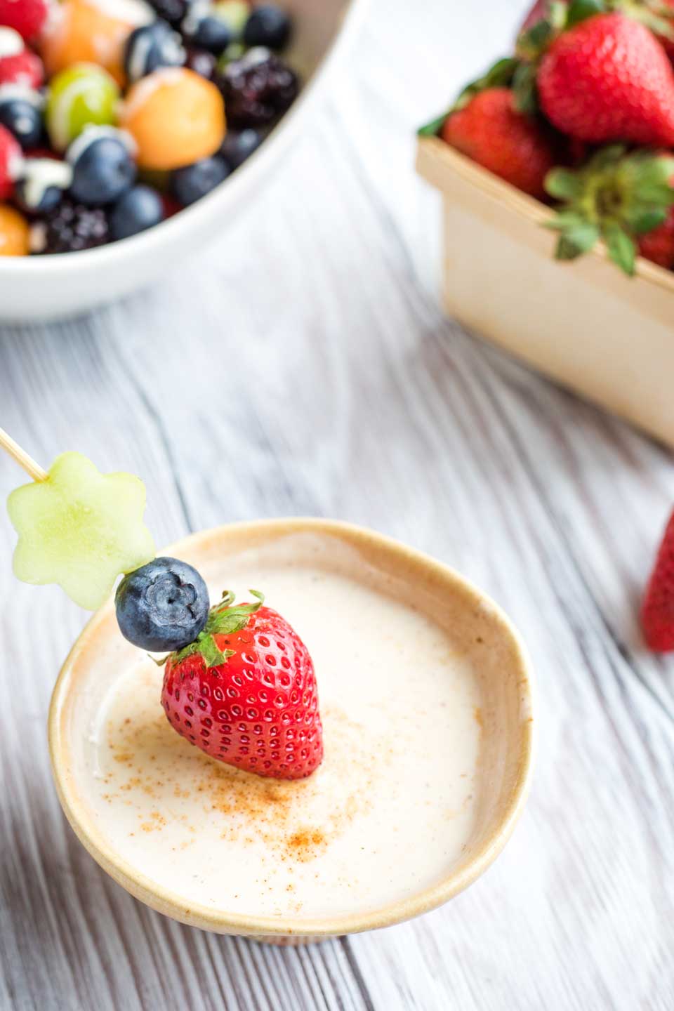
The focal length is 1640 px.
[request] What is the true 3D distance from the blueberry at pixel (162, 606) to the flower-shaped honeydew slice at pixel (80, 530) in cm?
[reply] 2.0 cm
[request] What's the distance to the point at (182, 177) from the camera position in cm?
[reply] 41.7 cm
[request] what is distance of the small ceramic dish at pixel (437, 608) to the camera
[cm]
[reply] 34.1 cm
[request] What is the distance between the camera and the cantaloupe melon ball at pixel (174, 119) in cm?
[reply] 41.7 cm
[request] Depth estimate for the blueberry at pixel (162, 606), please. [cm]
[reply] 29.5 cm
